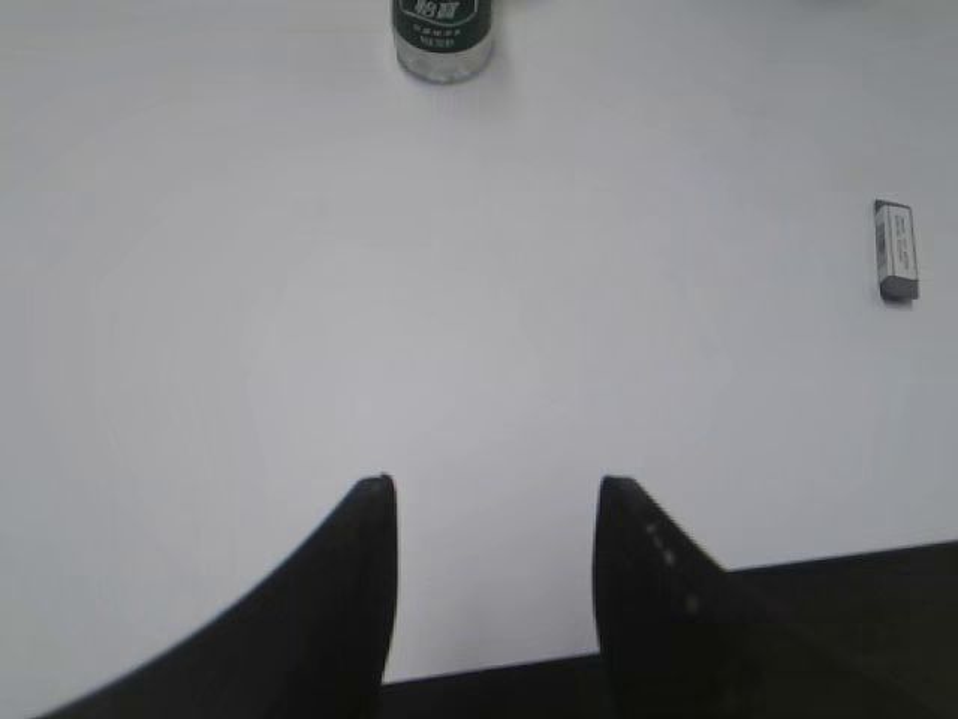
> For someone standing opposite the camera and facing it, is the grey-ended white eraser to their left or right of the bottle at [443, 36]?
left
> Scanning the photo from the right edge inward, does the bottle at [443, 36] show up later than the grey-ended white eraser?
yes
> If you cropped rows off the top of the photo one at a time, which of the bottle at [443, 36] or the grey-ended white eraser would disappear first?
the bottle
